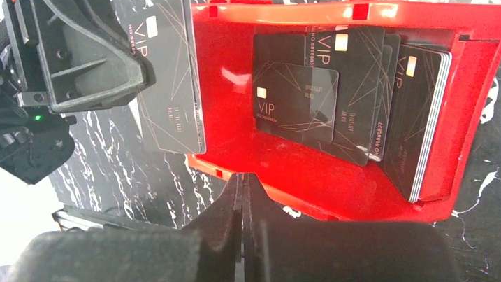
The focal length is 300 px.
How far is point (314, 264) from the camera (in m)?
0.031
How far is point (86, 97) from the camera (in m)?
0.202
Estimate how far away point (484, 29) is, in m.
0.137
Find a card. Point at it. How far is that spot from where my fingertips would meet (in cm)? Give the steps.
Where the fingertips would meet: pixel (244, 179), depth ~ 14.9 cm
Card: pixel (161, 34), depth ~ 17.2 cm
Ahead = object depth - fingertip depth = 17.2 - 14.9 = 2.3 cm
Right of the fingertips ~ -4.7 cm
Down from the fingertips ~ -7.9 cm
Distance = sqrt(ahead**2 + right**2 + down**2) = sqrt(2.3**2 + (-4.7)**2 + (-7.9)**2) = 9.5 cm
